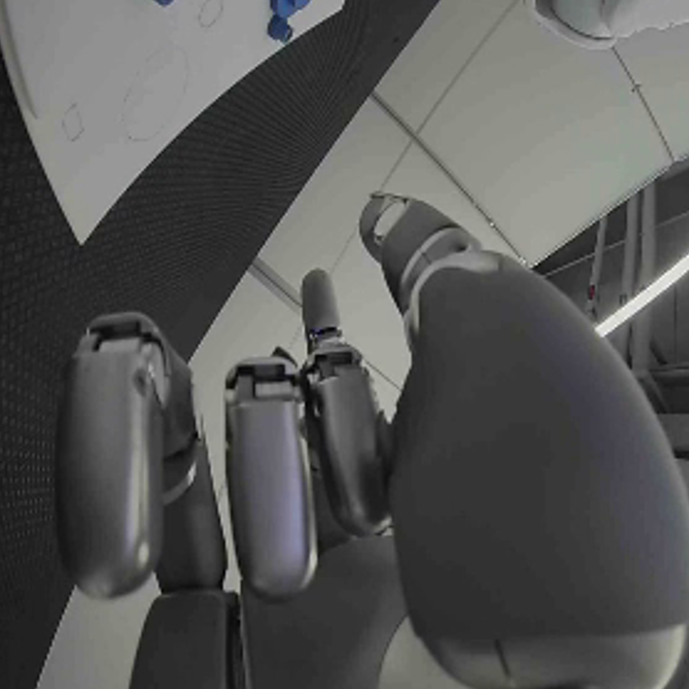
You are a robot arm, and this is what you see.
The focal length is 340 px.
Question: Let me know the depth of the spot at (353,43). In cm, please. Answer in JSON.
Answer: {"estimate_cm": 53.1}

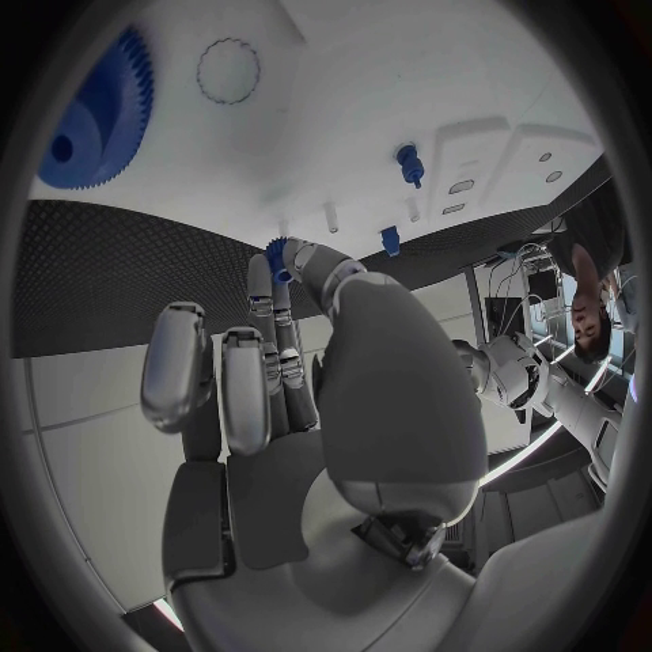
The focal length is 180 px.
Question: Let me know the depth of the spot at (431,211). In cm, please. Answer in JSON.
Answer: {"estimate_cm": 15.9}

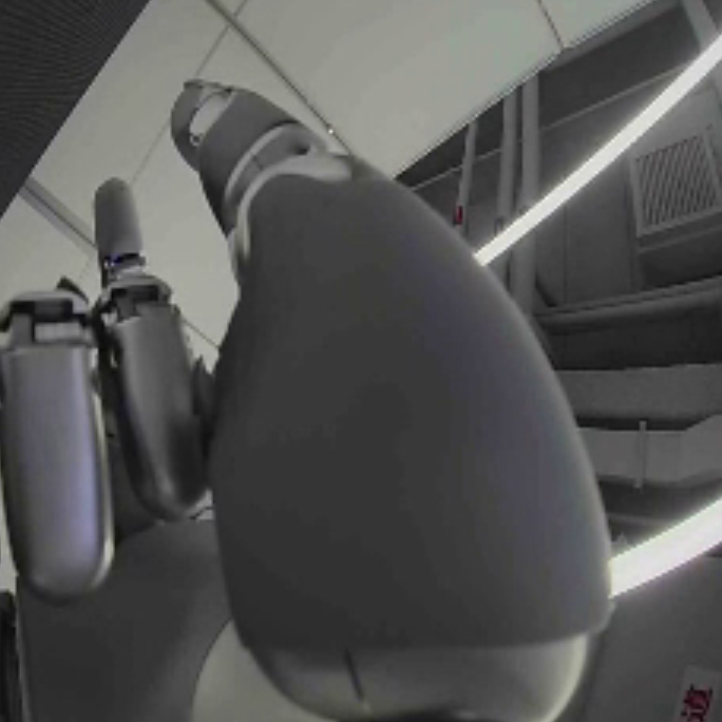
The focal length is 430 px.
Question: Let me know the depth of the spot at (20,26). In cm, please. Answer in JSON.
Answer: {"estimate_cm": 27.6}

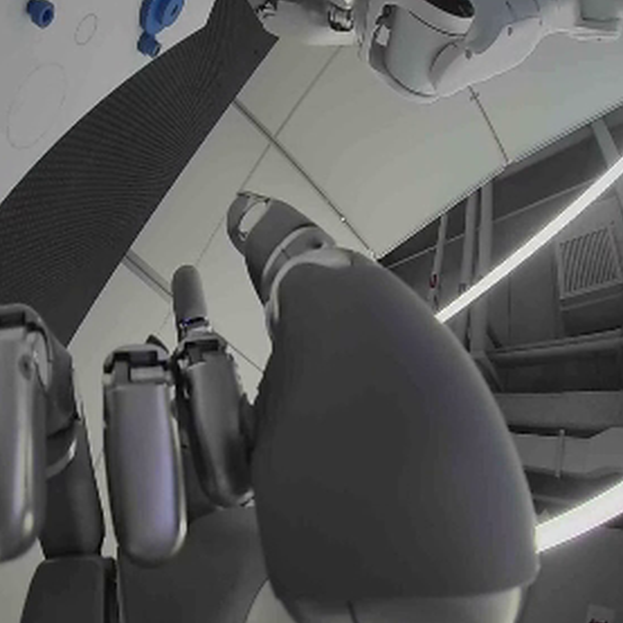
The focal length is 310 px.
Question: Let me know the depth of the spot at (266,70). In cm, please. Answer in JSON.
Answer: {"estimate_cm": 123.5}

